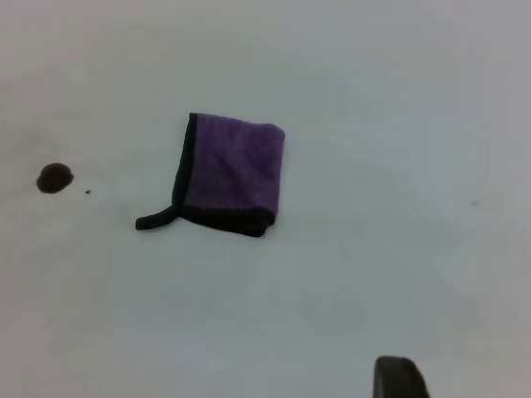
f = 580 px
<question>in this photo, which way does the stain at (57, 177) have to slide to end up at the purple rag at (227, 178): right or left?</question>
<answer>Right</answer>
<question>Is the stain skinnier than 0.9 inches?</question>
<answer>No</answer>
